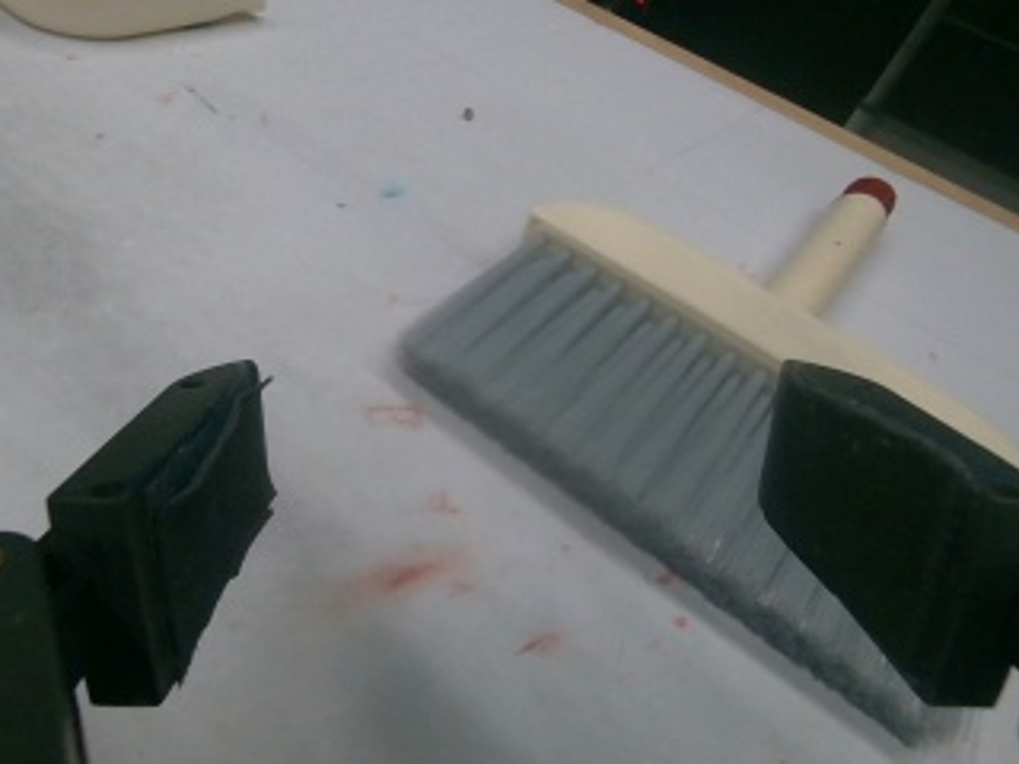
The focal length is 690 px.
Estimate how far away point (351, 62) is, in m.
0.319
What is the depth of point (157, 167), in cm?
22.8
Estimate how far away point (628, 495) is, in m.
0.163
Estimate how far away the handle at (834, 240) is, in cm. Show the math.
Actual size: about 1.9 cm
Edge pixels: (816, 227), (859, 259)
Size in the image = sqrt((859 - 816)^2 + (259 - 227)^2) = 54 px
Distance from the camera = focal length * actual size / size in the image = 690 * 1.9 / 54 = 24.3 cm
